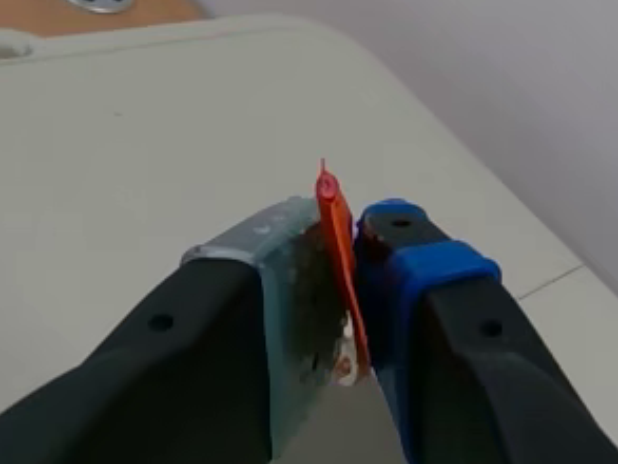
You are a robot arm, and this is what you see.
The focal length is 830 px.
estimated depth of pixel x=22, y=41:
49.0 cm
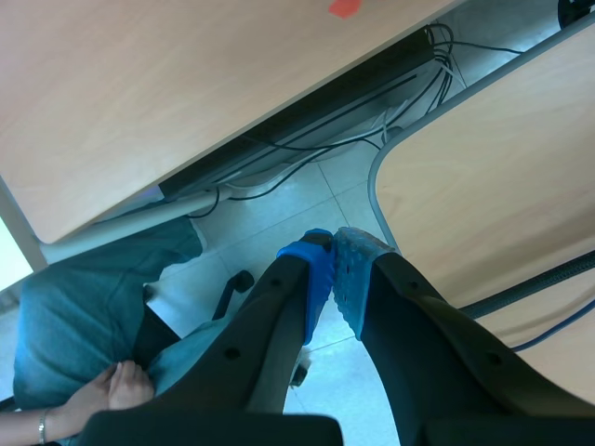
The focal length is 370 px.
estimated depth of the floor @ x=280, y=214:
115.1 cm
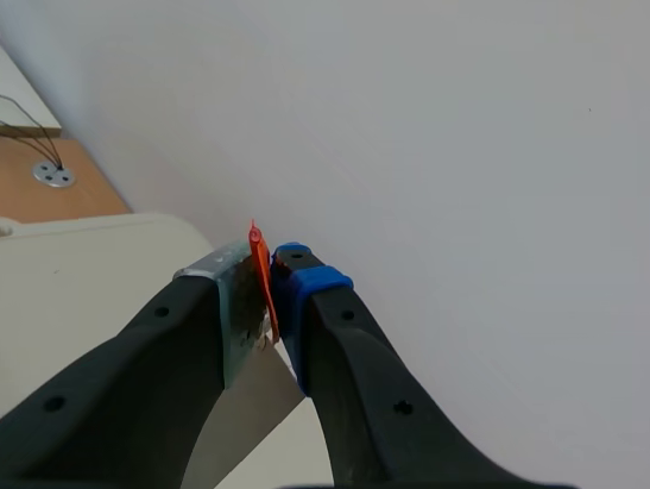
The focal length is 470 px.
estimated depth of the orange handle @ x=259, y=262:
12.3 cm
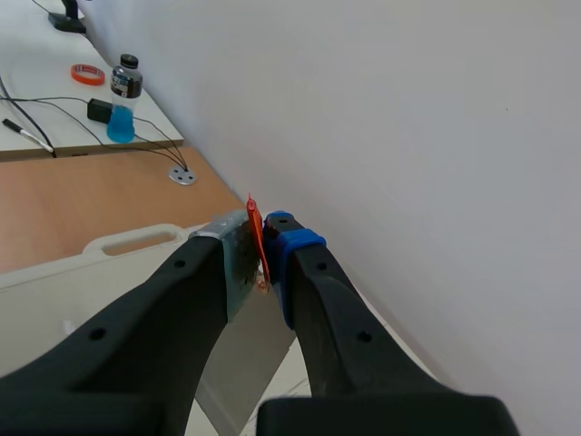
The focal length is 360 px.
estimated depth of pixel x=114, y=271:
43.3 cm
